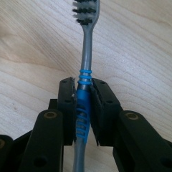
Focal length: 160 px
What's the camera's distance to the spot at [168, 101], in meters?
~0.155 m
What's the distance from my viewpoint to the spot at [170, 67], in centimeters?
~15.6 cm
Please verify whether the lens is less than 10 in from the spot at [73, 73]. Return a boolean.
true
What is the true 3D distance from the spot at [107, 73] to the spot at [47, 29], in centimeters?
~6.9 cm
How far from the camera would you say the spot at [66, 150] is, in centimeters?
~13.5 cm
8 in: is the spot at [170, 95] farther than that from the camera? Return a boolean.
false
